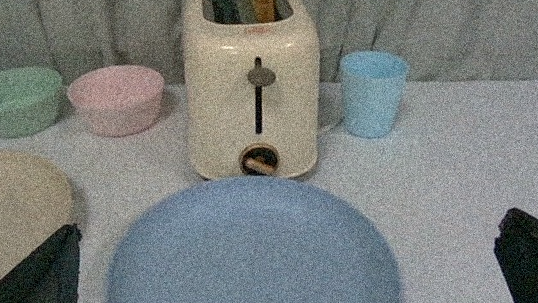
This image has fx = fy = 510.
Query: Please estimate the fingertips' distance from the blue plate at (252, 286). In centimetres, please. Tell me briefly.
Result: Estimated at 33.2 cm.
